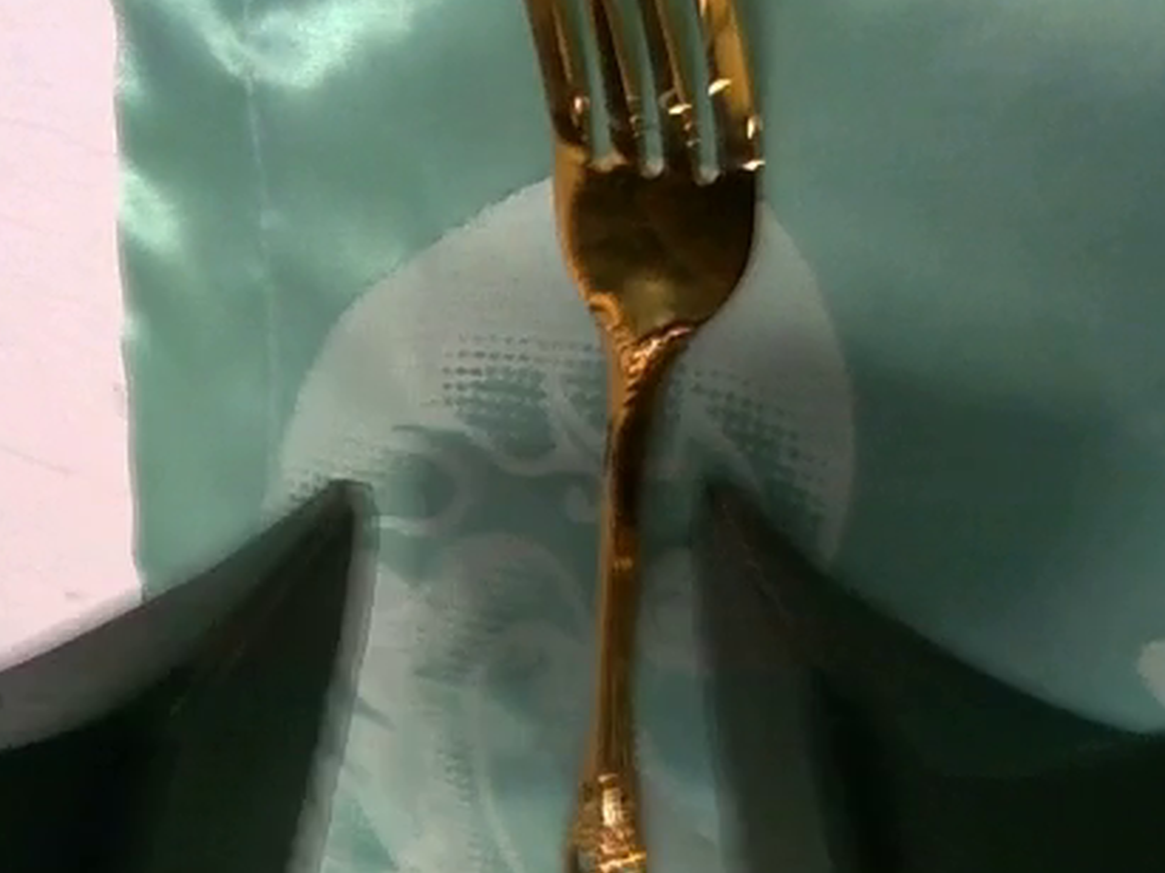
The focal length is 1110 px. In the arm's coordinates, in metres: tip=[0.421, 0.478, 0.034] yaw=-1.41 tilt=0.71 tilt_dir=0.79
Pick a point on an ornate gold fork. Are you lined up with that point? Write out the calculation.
Ornate gold fork: at (656, 242)
Spot straight below the gripper: (552, 493)
Gap right in the image: about 0.015 m
Gap up in the image: about 0.037 m
Image right, in the arm's axes = (cos(yaw), sin(yaw)) = (cos(-1.41), sin(-1.41)) = (0.160, -0.987)
Image up, in the arm's axes = (-sin(yaw), cos(yaw)) = (0.987, 0.160)
Move = gap right * image right + gap up * image up = 0.015 * (0.160, -0.987) + 0.037 * (0.987, 0.160) = (0.039, -0.009) m
Goal = tip + move = (0.421, 0.478) + (0.039, -0.009) = (0.460, 0.469) m
Distance to move = sqrt(0.039^2 + (-0.009)^2) = 0.040 m
Lined up (within 0.02 m)? 0.040 >= 0.02, so no
